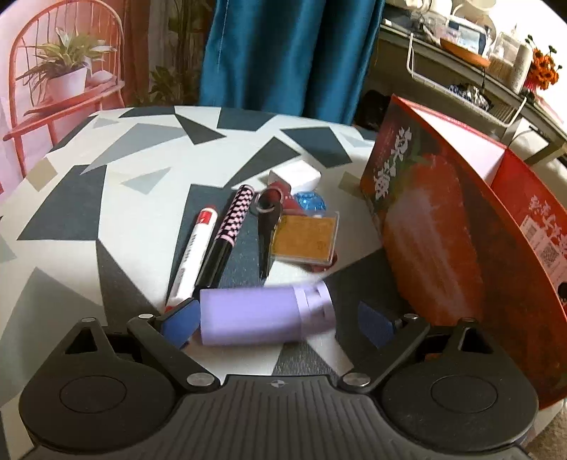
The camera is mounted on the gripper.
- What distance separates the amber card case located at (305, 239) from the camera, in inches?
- 8.4 inches.
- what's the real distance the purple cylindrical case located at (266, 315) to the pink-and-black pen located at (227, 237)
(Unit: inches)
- 3.4 inches.
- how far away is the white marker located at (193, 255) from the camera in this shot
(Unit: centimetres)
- 19.4 centimetres.
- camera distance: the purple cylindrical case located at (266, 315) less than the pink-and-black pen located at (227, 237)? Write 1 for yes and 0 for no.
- 1
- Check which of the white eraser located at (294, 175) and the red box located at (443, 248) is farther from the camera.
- The white eraser.
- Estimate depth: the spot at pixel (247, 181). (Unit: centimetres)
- 29.2 centimetres.
